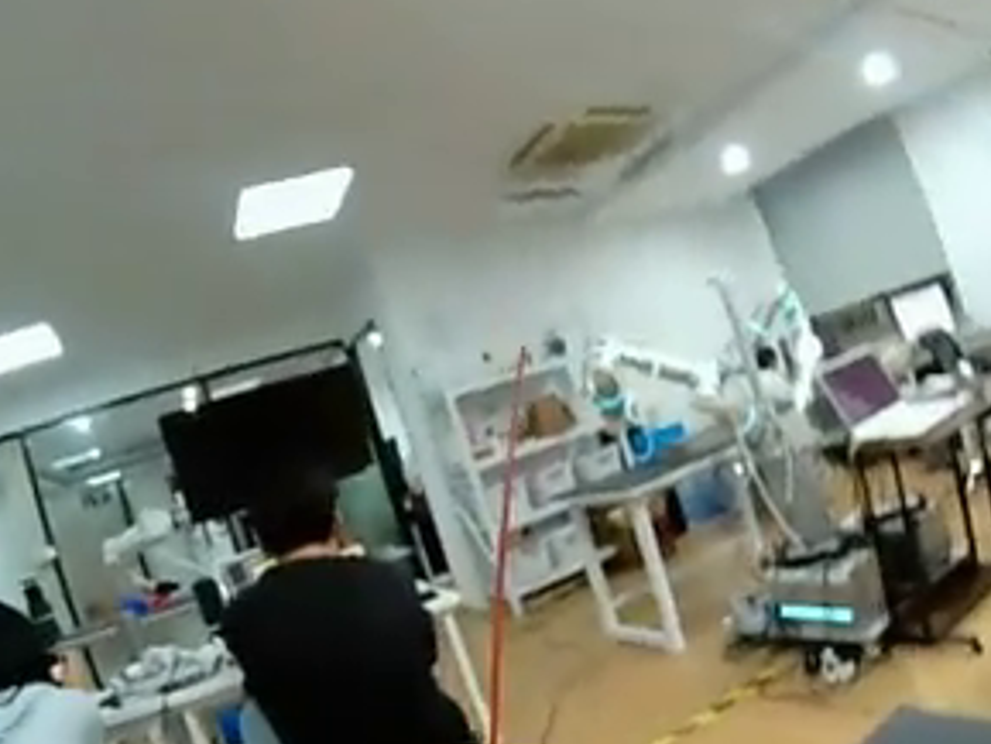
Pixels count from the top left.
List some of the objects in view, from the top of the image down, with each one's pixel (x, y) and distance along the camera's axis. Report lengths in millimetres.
- computer monitor: [858, 389]; 2160 mm
- laptop: [858, 389]; 2160 mm
- black television: [224, 454]; 2037 mm

